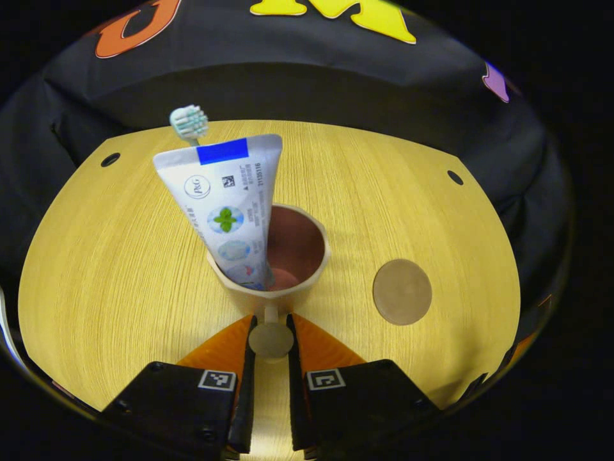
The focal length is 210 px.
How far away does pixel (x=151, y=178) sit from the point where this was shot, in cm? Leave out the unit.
27.2
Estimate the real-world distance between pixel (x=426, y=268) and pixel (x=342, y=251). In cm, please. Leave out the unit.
14.0
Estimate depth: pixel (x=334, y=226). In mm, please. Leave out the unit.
275
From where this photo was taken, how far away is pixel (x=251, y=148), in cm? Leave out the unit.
7.1
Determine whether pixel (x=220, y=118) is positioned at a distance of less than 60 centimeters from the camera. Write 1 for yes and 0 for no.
1
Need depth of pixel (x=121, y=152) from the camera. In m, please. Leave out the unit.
0.306
